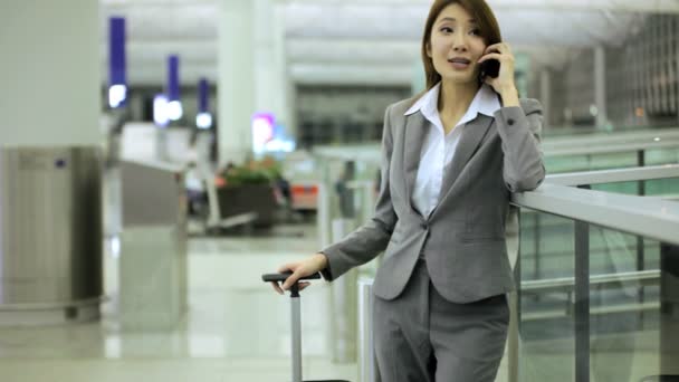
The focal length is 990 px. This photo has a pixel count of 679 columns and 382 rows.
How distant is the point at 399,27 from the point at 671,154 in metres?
37.7

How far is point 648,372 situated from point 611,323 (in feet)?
0.84

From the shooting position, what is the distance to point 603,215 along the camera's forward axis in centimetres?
186

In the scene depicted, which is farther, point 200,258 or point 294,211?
point 294,211

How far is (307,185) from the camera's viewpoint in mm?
20578

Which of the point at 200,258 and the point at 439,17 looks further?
the point at 200,258

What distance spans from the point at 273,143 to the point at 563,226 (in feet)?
107

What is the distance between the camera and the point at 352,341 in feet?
21.3

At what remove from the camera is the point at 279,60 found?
4647 centimetres

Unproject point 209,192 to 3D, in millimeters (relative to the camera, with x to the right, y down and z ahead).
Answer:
(-2223, 29, 16844)

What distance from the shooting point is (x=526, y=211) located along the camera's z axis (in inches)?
116

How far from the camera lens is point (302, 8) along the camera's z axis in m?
44.1

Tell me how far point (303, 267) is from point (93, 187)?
626 centimetres

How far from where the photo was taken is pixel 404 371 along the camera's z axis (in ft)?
7.82

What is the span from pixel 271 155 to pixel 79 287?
13.8m

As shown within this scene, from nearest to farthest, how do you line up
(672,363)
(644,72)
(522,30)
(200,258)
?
(672,363)
(200,258)
(644,72)
(522,30)

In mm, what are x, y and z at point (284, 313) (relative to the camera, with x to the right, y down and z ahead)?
(-480, 1061, 8555)

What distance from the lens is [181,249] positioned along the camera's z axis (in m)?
8.62

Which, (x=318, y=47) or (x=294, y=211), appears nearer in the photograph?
(x=294, y=211)

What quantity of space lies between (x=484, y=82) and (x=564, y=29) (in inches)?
1740

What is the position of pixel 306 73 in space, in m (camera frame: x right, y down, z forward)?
(-2.32, -8.30, 69.44)

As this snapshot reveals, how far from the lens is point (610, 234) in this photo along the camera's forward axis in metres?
2.13

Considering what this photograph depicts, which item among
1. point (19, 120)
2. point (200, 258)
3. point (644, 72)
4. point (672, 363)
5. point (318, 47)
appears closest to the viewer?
point (672, 363)
